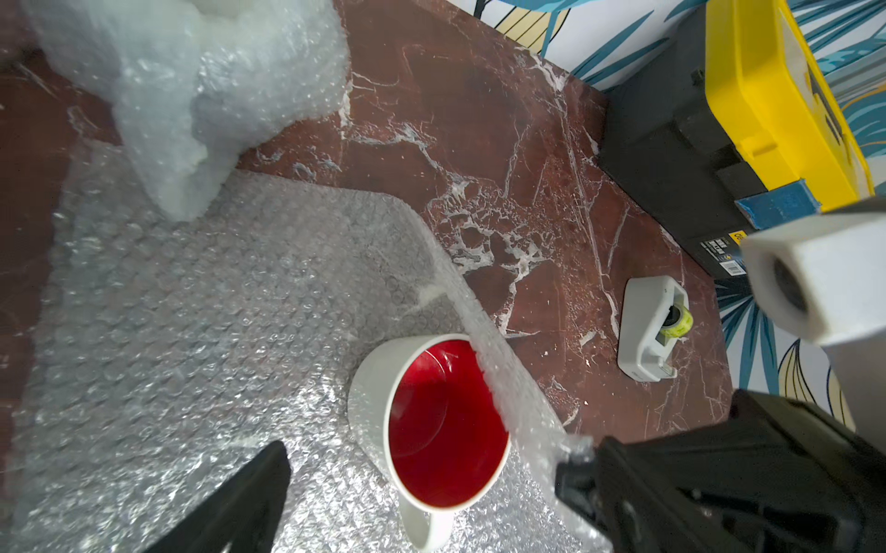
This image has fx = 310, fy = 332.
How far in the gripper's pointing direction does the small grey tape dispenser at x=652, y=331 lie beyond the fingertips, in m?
0.233 m

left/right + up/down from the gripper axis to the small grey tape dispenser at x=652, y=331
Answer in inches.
right 9.8 in, down 5.1 in

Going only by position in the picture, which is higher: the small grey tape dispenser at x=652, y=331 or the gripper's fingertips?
the small grey tape dispenser at x=652, y=331

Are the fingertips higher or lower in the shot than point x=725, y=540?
higher

